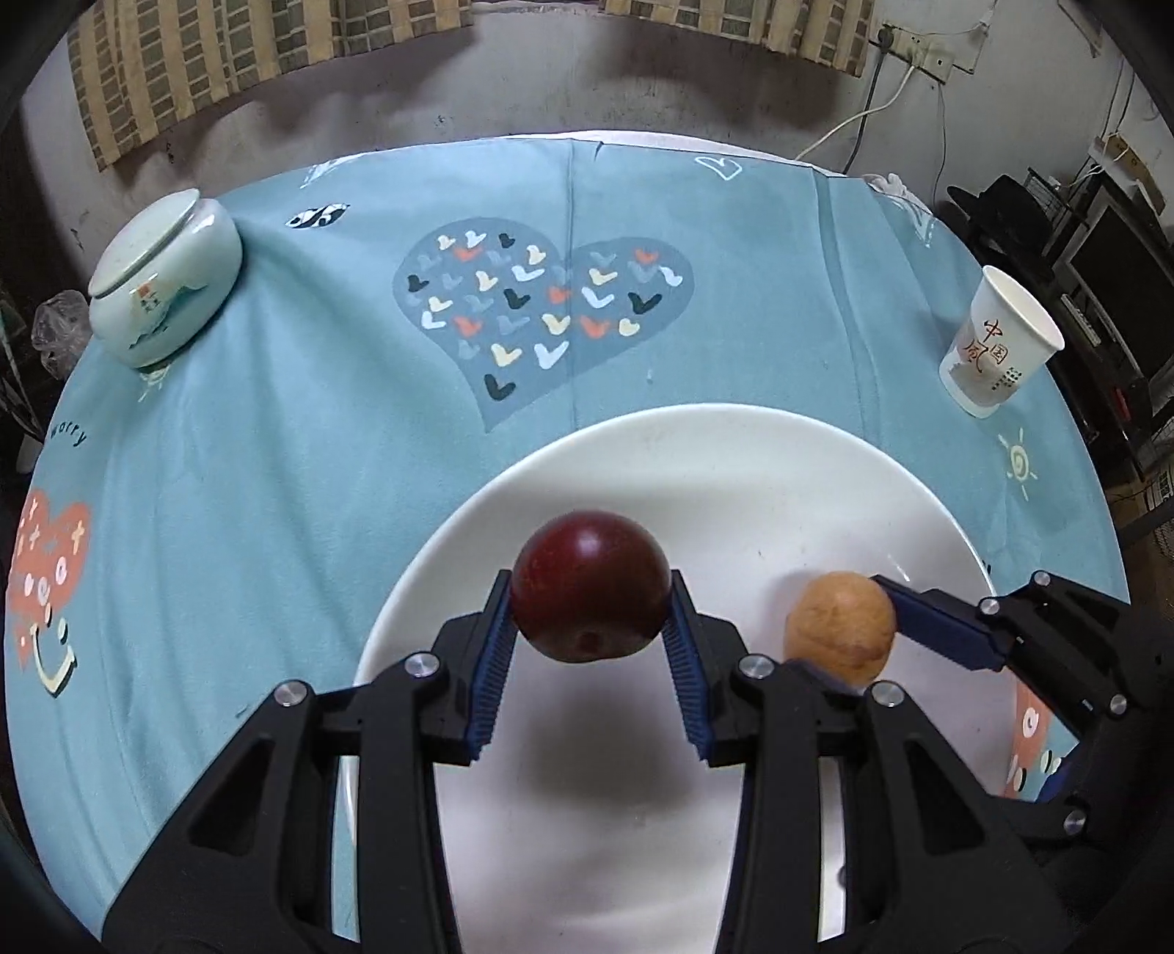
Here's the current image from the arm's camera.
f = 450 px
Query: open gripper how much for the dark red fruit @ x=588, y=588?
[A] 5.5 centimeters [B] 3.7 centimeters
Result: [B] 3.7 centimeters
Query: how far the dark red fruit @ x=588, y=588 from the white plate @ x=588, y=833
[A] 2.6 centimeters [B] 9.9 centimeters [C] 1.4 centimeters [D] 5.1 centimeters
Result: [B] 9.9 centimeters
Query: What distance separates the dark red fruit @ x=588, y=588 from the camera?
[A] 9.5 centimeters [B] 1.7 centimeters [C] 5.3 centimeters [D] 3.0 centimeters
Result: [A] 9.5 centimeters
